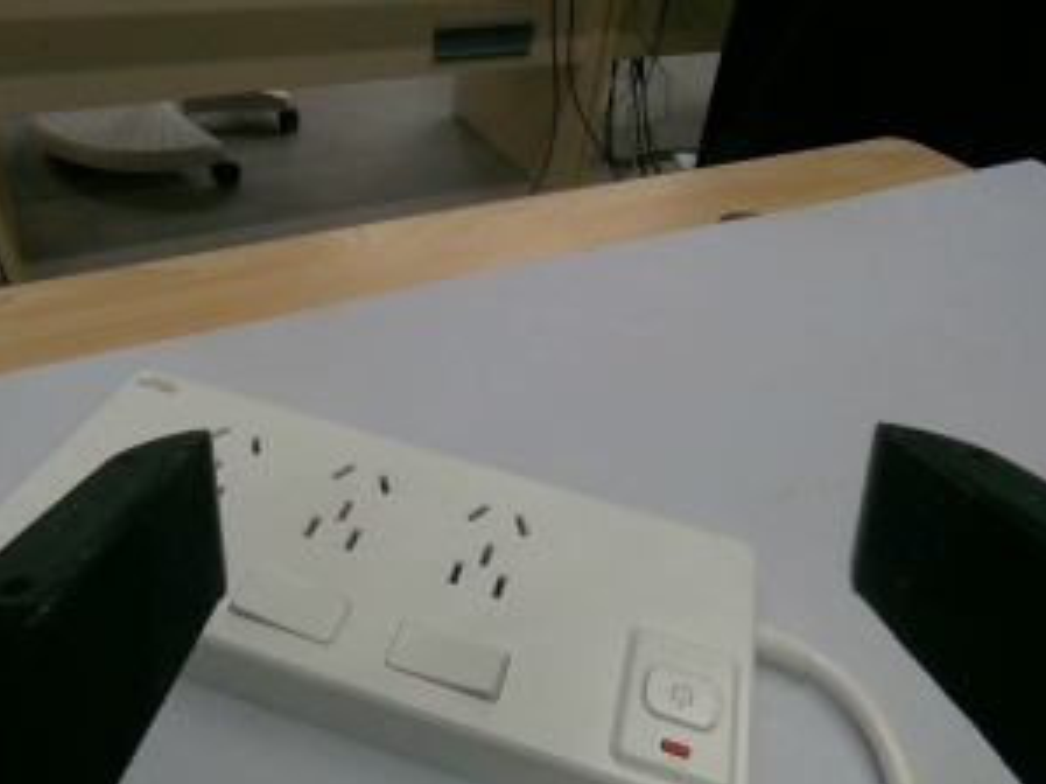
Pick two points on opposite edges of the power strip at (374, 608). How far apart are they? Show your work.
Actual size ≈ 8.7 cm
Opposite edges: (340, 729), (421, 450)
Size in pixels = √((421 - 340)² + (729 - 450)²) = 291 px
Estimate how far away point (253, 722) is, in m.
0.201
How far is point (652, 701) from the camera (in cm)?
18.6
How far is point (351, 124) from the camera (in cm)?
210.3
